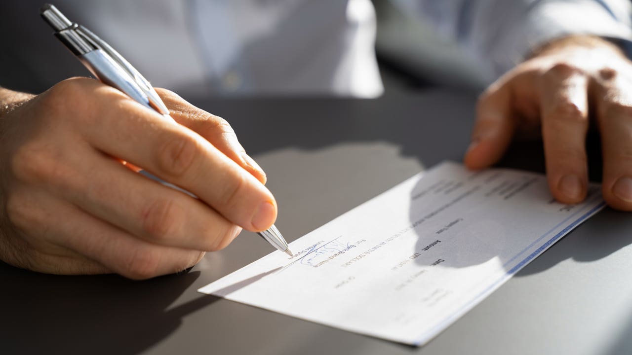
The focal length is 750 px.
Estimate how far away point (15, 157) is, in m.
0.26
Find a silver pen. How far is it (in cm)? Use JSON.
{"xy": [121, 80], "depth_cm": 26.9}
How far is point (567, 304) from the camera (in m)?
0.24
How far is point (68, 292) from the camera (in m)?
0.26
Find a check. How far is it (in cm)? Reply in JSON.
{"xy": [413, 254], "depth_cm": 27.5}
